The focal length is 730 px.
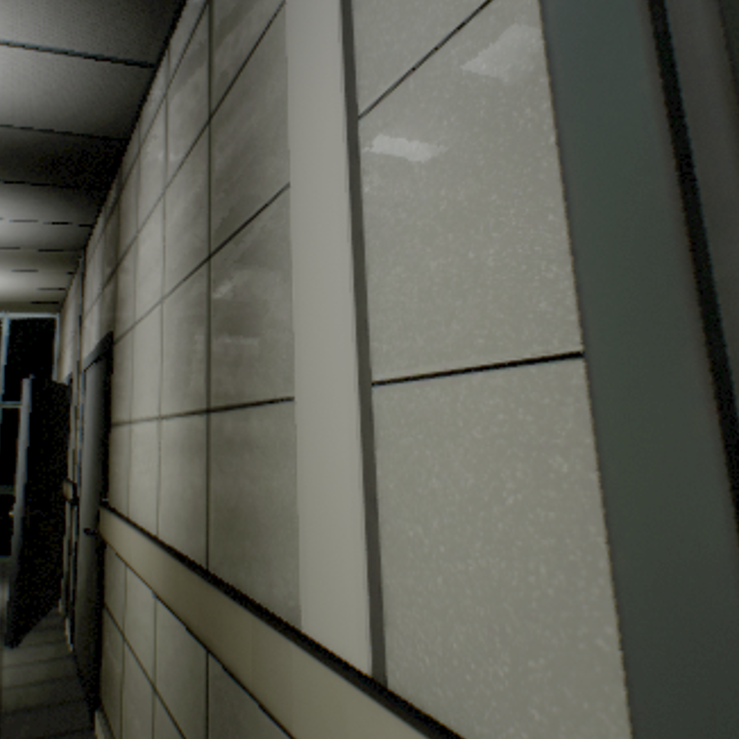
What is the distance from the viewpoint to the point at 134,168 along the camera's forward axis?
13.0 ft

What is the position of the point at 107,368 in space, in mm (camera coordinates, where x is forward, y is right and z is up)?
(4567, -1649, 38)

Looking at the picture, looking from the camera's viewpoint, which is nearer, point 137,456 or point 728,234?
point 728,234

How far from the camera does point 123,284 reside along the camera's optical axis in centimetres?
422

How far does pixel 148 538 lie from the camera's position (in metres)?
2.88

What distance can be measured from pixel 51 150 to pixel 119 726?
3.14 m

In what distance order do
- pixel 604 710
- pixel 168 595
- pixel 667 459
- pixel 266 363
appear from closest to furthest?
pixel 667 459 < pixel 604 710 < pixel 266 363 < pixel 168 595

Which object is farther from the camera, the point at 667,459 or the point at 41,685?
the point at 41,685

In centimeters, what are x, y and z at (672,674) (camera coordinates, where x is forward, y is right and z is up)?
(69, 26, -25)

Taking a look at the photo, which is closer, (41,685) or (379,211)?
(379,211)

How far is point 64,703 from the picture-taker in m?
4.80

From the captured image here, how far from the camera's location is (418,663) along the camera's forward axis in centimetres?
115

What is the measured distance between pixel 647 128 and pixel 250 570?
4.96 feet

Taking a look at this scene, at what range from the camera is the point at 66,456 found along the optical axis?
24.1ft

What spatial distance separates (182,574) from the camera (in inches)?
91.6

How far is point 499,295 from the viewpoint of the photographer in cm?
93

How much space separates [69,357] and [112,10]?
5999 mm

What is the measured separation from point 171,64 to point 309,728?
2.70 metres

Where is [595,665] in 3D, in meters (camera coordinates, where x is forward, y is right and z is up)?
(0.82, 0.23, -0.29)

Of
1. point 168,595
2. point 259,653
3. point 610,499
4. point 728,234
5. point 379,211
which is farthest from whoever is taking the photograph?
point 168,595

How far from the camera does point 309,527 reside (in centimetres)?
145

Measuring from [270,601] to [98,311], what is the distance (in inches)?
167

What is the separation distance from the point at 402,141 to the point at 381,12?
27 centimetres
